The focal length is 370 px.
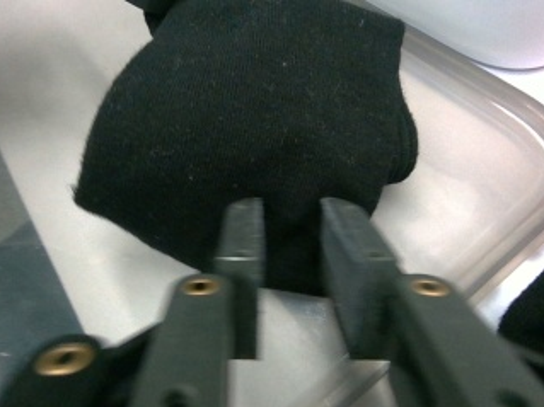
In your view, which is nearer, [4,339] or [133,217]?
[133,217]

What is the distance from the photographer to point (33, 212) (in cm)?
13.6

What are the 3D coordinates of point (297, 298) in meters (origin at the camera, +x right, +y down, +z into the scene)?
(0.008, 0.028, 0.110)

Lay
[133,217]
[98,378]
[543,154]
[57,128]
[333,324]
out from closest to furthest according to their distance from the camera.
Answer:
[98,378] → [133,217] → [333,324] → [543,154] → [57,128]

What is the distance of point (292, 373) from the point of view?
0.10 m

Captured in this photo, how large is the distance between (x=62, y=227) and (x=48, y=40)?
0.12 metres

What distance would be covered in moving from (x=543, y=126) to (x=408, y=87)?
50 millimetres

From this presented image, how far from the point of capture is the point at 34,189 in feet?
0.47

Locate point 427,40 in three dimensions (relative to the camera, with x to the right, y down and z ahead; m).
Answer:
(0.069, -0.072, 0.166)

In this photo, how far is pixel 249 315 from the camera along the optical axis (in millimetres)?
69

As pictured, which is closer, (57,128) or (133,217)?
(133,217)

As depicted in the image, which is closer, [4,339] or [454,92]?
[4,339]

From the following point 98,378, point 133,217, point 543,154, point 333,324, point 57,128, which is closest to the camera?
point 98,378

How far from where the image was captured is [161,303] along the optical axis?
114 mm

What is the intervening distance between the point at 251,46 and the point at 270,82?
0.01 metres

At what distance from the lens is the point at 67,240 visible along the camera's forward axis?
12.9 centimetres

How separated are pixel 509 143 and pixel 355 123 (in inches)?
3.02

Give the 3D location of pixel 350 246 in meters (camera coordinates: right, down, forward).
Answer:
(0.016, 0.009, 0.074)

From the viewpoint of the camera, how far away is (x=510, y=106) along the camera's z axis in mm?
142

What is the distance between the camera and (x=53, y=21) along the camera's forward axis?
0.20 m

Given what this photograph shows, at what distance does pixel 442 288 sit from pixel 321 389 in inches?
2.04

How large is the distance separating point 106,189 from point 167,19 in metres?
0.05

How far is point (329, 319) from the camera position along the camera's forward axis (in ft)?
0.36
